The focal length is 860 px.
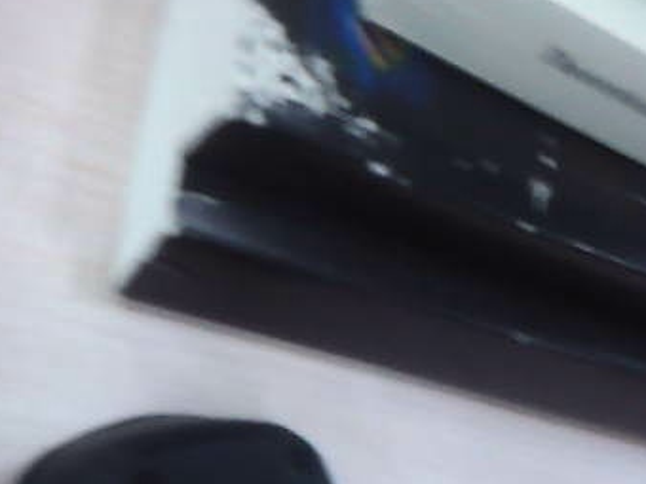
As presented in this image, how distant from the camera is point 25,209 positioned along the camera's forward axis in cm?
15.1

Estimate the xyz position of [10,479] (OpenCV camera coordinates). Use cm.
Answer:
(-5.0, 3.8, 13.5)

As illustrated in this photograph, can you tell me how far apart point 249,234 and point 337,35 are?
0.109 feet

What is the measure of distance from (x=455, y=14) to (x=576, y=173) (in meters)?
0.038

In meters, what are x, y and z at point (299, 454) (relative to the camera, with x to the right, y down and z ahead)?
(-0.004, 0.032, 0.127)

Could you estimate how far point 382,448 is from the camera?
0.563 feet

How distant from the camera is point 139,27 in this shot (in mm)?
175

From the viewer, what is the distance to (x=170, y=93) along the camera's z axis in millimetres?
153

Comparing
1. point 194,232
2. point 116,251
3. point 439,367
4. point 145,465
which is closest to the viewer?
point 145,465

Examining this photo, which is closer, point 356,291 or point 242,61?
point 242,61

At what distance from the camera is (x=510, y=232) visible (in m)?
0.147

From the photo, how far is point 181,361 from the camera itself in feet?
0.512

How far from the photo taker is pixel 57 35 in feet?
0.543

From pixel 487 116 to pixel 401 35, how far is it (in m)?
0.020

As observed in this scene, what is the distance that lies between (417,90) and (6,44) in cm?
7.5

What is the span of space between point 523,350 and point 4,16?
0.115 meters

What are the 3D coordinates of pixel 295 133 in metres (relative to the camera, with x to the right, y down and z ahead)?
(-0.004, -0.016, 0.127)

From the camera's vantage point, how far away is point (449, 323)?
15.9cm

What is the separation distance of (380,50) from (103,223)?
0.059 meters

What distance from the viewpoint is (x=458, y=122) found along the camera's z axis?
0.465 ft

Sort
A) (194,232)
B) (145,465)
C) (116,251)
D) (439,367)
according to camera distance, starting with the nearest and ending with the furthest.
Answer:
(145,465), (194,232), (116,251), (439,367)

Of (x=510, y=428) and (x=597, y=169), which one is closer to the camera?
(x=597, y=169)

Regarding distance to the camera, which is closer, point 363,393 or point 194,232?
point 194,232
